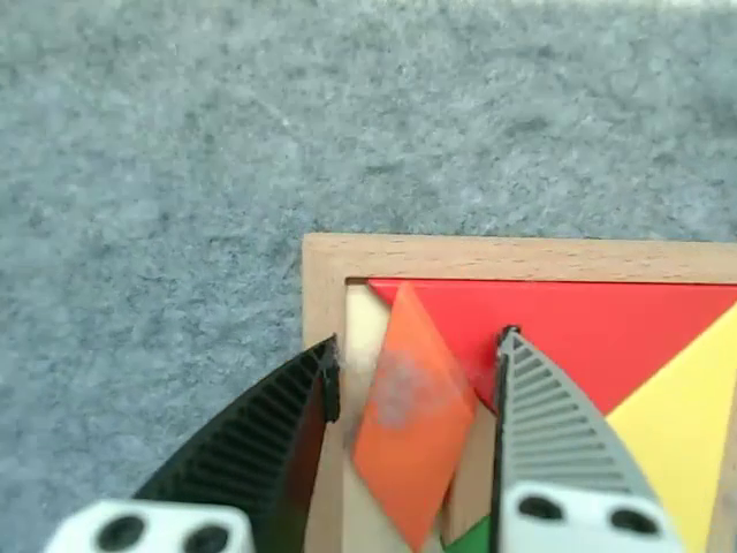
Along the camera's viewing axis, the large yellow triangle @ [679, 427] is 0.137 m out.
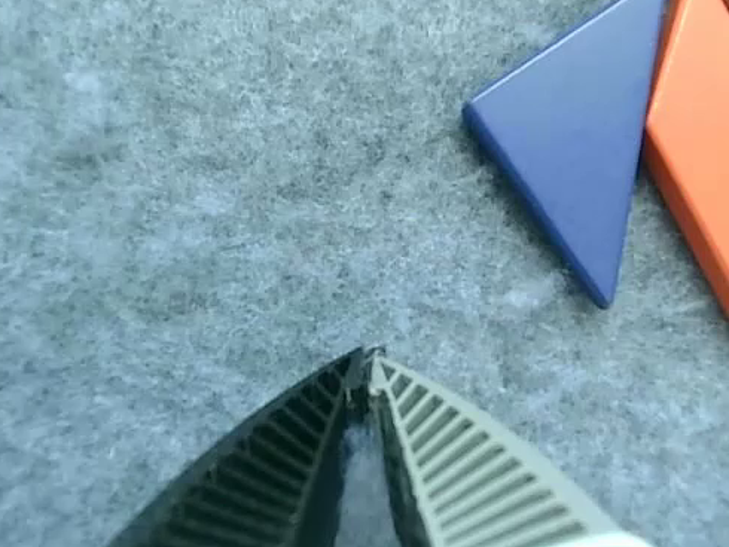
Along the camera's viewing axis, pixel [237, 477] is 0.095 m out.
